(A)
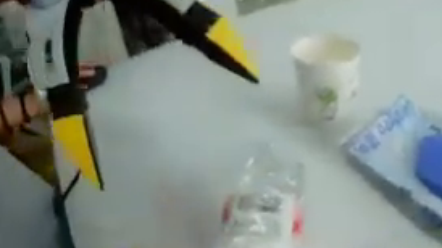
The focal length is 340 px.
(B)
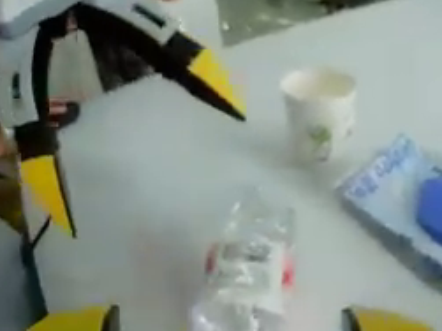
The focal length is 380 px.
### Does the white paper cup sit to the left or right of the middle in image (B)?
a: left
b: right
b

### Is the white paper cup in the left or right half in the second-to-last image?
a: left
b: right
b

